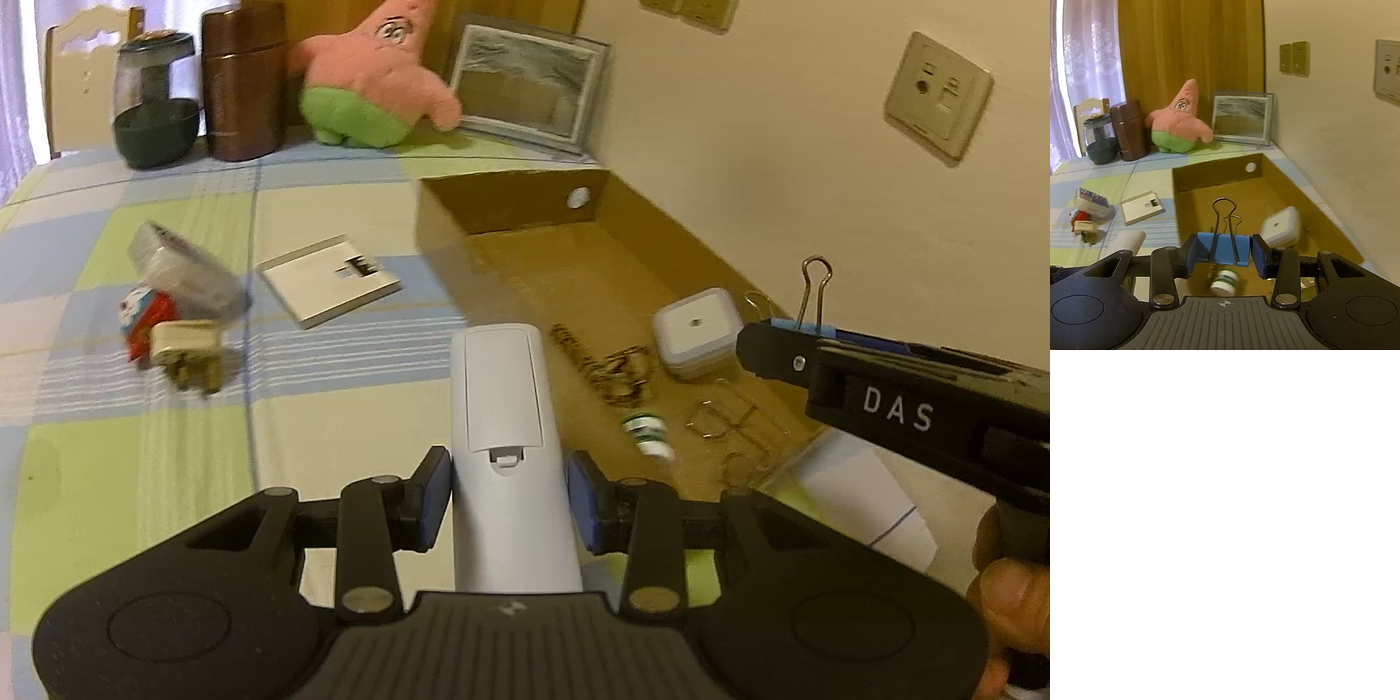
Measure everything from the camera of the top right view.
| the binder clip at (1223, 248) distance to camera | 12.2 cm |
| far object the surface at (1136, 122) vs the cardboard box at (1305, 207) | the surface at (1136, 122) |
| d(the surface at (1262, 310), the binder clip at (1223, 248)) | 7.3 cm |
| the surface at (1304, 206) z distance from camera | 33.6 cm |
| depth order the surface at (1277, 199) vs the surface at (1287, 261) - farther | the surface at (1277, 199) |
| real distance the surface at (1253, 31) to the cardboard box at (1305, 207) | 61.6 cm |
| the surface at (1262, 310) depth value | 5.0 cm |
